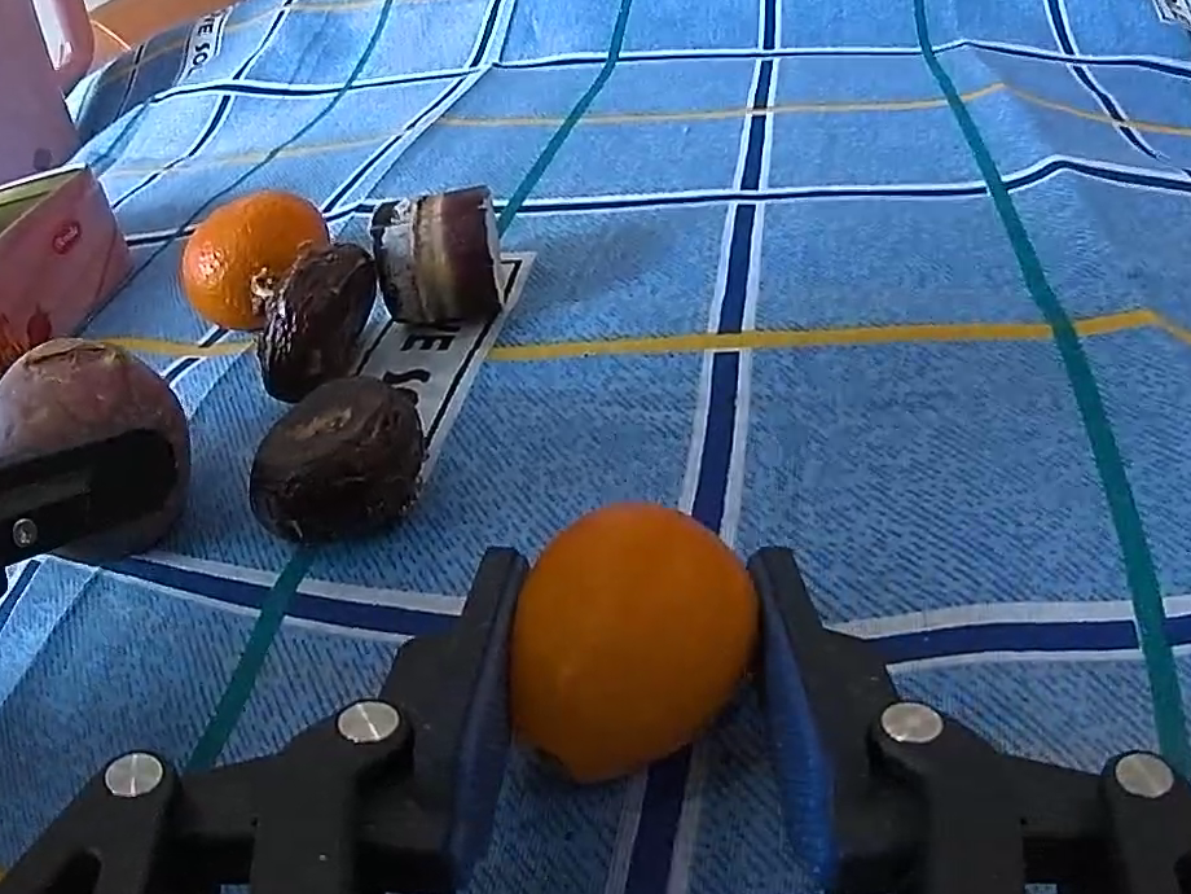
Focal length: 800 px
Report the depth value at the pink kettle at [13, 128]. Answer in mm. The pink kettle at [13, 128] sits about 390 mm away.
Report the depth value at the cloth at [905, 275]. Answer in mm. The cloth at [905, 275] sits about 193 mm away.
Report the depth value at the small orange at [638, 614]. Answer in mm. The small orange at [638, 614] sits about 95 mm away.
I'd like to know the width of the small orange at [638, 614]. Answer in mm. It measures about 31 mm.
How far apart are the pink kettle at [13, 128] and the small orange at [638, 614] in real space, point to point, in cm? About 53.7 cm apart.
